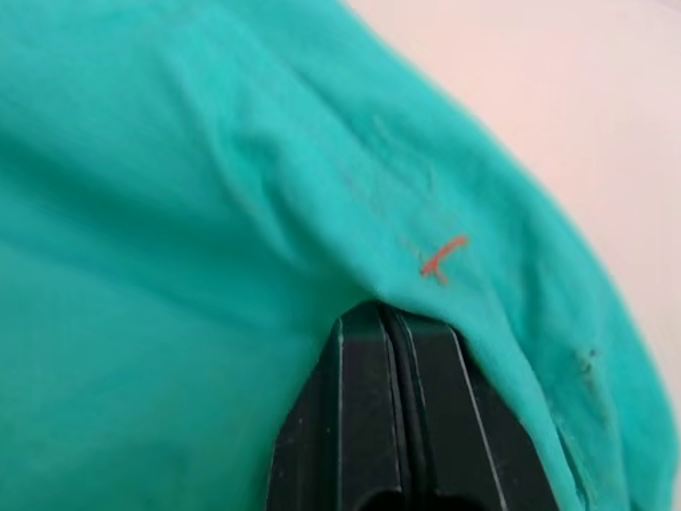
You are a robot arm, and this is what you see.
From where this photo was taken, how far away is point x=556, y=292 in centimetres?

Approx. 9.8 cm

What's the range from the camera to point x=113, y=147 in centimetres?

Approx. 9.5 cm

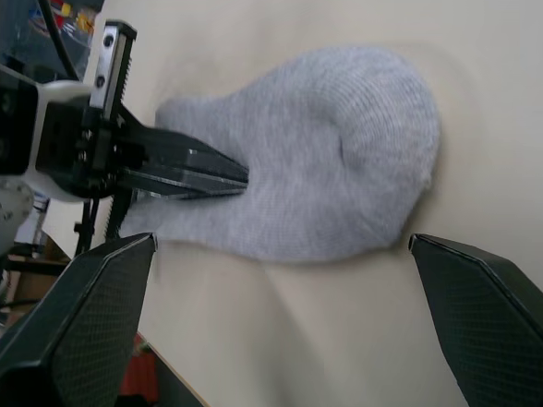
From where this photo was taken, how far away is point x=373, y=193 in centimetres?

Approx. 9.6 cm

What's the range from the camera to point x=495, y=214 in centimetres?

Approx. 9.1 cm

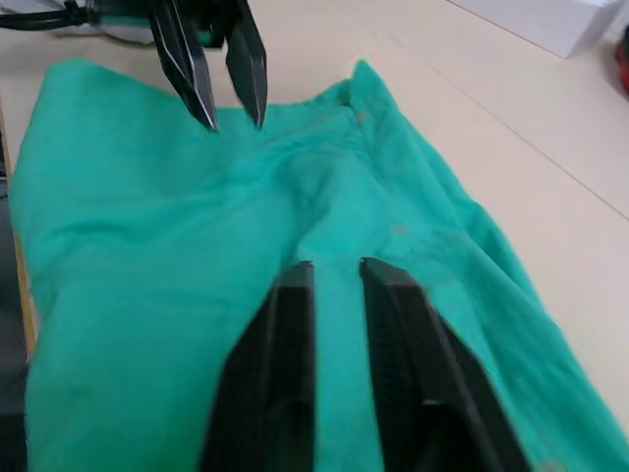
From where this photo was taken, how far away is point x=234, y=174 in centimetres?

Approx. 23.6 cm

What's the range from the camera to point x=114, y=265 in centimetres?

Approx. 18.1 cm

